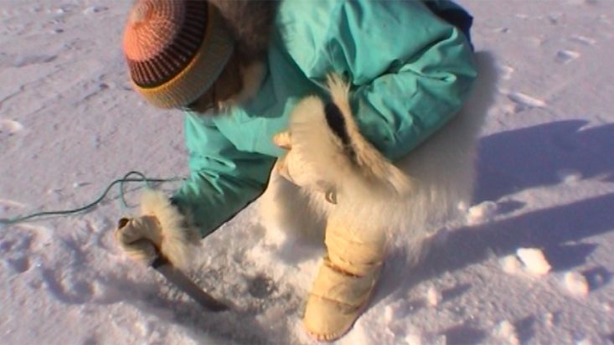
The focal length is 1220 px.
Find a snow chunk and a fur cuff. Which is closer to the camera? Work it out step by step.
Snow chunk: pixel (534, 260), depth ≈ 257.2 cm
Fur cuff: pixel (348, 161), depth ≈ 229.7 cm
Compare the depths: 229.7 < 257.2
Closer to the camera: fur cuff
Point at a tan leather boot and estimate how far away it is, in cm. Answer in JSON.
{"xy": [343, 280], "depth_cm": 254.9}
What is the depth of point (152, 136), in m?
3.18
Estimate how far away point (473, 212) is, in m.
2.76
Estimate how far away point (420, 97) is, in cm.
227.3
